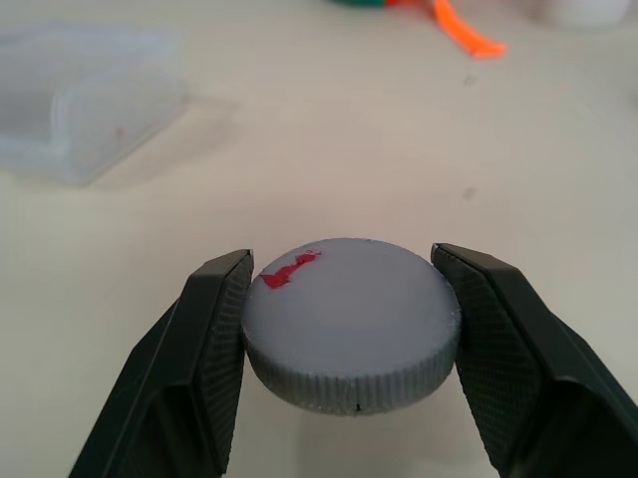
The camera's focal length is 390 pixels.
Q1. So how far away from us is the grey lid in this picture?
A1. 7.8 centimetres

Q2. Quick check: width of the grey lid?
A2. 4.3 centimetres

